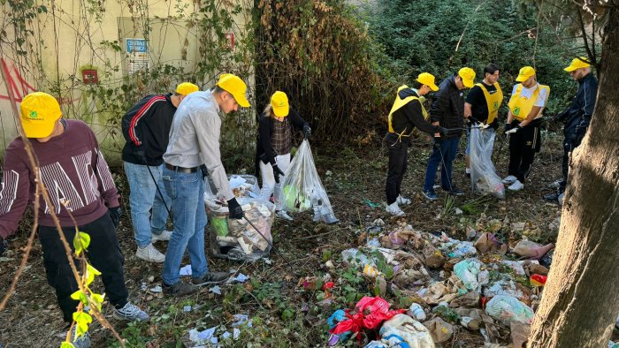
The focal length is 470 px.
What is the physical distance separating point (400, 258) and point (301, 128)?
6.15ft

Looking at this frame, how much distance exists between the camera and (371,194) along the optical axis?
6062 mm

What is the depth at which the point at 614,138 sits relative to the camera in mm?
1729

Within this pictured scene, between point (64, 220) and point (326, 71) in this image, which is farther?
point (326, 71)

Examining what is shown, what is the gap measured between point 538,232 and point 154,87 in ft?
15.5

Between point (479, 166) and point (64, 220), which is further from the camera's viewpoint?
point (479, 166)

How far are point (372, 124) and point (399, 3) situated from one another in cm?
443

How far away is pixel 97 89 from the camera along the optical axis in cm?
569

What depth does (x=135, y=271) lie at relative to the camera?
421cm

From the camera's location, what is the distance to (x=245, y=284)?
3.87 m

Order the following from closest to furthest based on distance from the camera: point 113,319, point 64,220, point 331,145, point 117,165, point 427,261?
point 64,220
point 113,319
point 427,261
point 117,165
point 331,145

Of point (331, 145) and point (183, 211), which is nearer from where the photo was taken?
point (183, 211)

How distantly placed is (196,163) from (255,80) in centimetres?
331

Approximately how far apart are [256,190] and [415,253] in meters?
1.75

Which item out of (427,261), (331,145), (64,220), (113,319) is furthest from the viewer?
(331,145)

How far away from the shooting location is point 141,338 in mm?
3137

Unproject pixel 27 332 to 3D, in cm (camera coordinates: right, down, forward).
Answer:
(-203, 114, 338)

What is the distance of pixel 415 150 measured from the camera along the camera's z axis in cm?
771

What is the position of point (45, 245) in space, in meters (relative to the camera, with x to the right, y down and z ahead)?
(-1.59, 0.43, 2.82)

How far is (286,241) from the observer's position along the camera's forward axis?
4.71m

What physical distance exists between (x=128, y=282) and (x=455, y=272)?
2.76 metres

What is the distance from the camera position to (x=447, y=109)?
18.3 ft

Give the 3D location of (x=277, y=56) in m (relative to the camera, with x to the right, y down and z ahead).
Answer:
(-0.46, -1.66, 6.65)
